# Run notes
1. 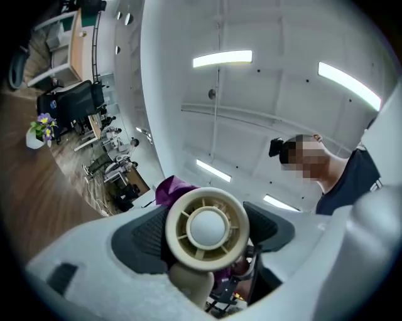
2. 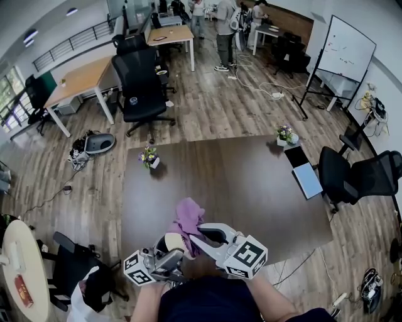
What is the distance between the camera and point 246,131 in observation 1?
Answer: 2.21 m
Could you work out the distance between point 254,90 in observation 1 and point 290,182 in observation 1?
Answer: 2.47 m
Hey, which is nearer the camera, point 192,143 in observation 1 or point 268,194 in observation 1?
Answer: point 268,194 in observation 1
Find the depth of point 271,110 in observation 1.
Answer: 1.70 m
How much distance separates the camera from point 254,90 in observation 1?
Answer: 1.75 m
